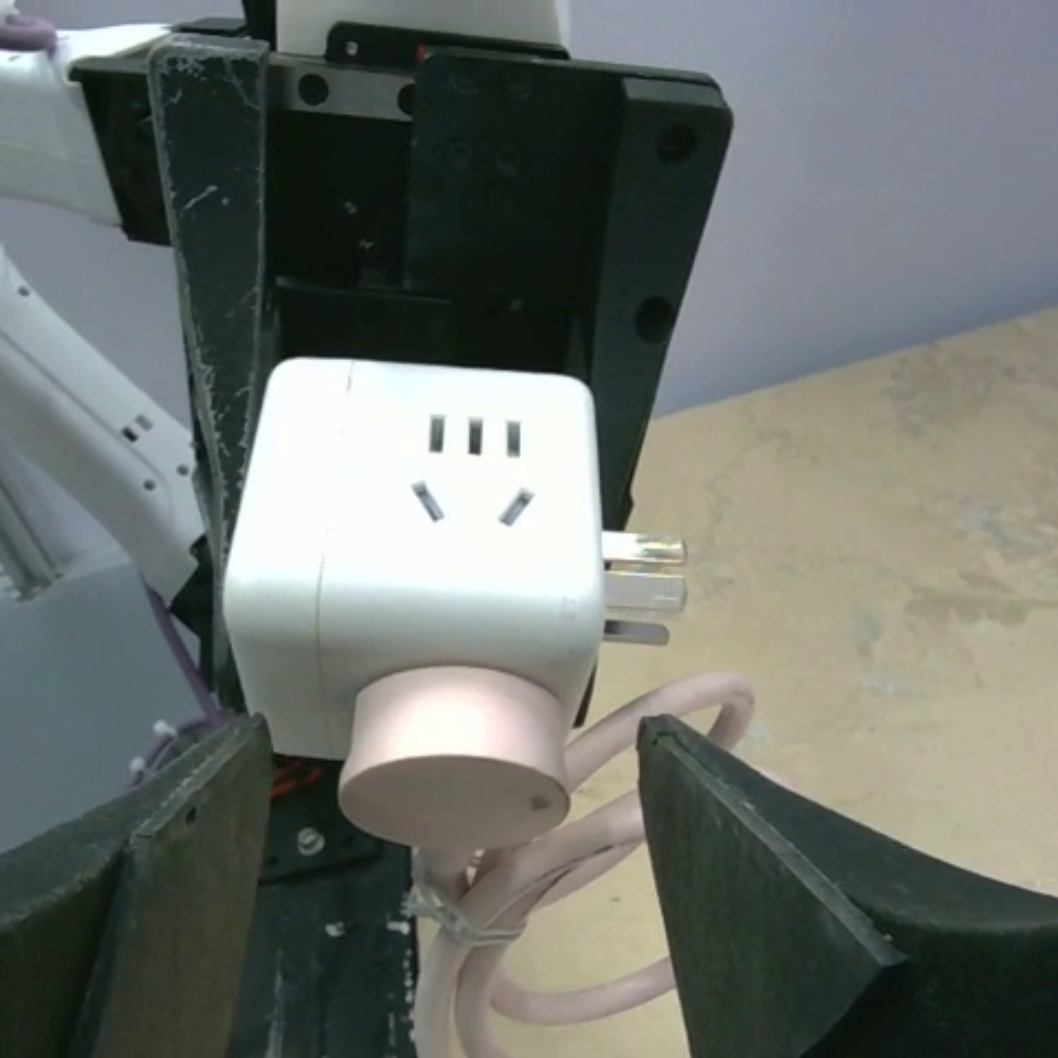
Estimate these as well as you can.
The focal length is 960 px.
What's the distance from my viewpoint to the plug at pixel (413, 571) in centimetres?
around 14.3 cm

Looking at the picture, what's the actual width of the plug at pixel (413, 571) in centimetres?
around 5.7 cm

